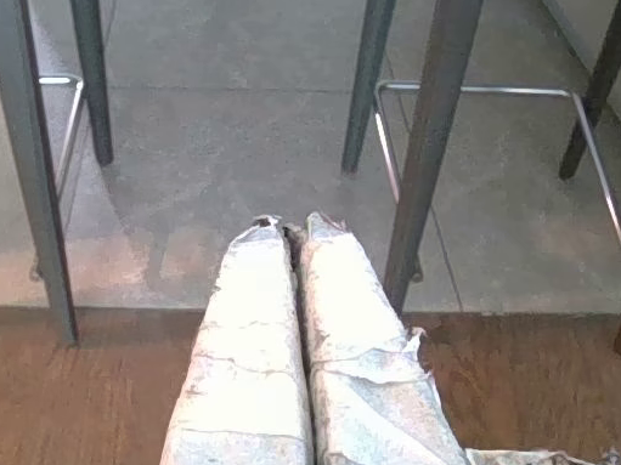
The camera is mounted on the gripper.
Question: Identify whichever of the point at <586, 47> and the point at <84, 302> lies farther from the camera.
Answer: The point at <586, 47> is the more distant one.

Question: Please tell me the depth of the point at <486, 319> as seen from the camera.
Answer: Depth: 1.16 metres.

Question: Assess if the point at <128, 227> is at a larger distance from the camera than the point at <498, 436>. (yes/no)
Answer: yes

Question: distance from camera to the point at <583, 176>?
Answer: The point at <583, 176> sits about 1.43 metres away.

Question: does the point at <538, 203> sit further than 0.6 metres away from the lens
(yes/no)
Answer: yes

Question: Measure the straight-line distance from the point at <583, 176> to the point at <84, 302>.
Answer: Roughly 0.88 metres.

